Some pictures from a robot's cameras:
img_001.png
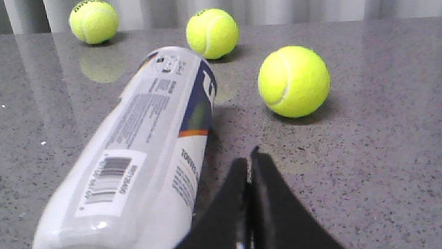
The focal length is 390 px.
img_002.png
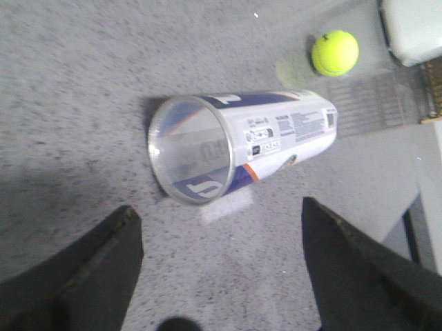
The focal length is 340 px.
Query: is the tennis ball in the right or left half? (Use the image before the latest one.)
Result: Right.
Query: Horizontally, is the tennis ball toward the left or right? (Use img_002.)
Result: Right.
